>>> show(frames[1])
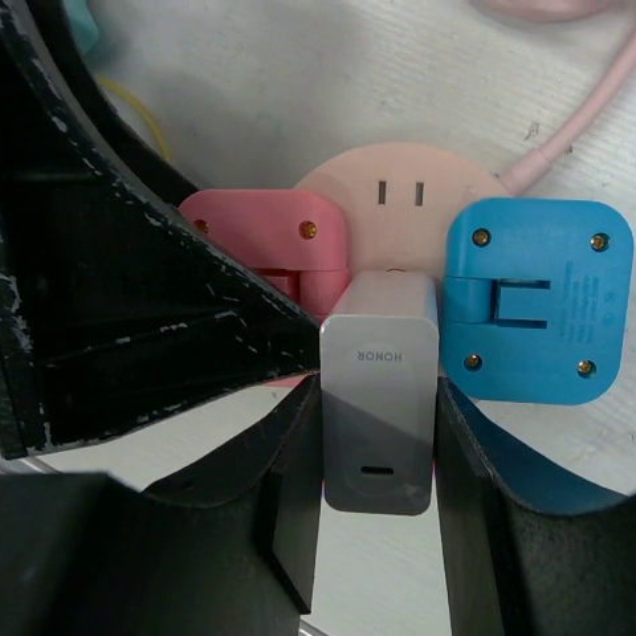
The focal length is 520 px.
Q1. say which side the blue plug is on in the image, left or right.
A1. Right.

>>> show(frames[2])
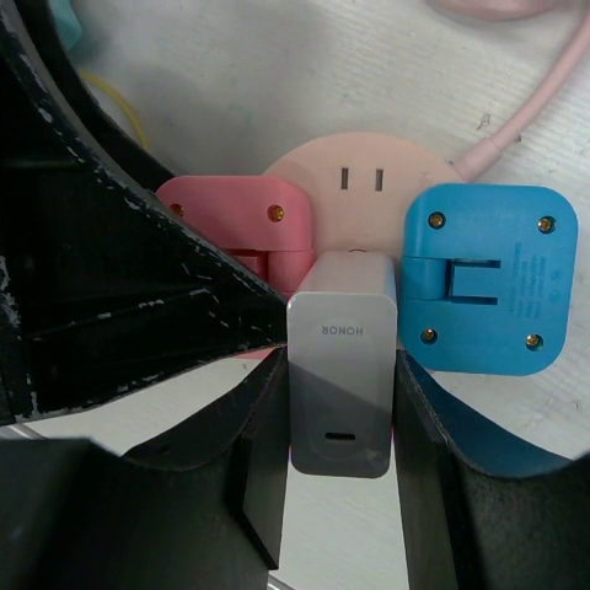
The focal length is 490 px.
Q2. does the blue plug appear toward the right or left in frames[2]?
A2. Right.

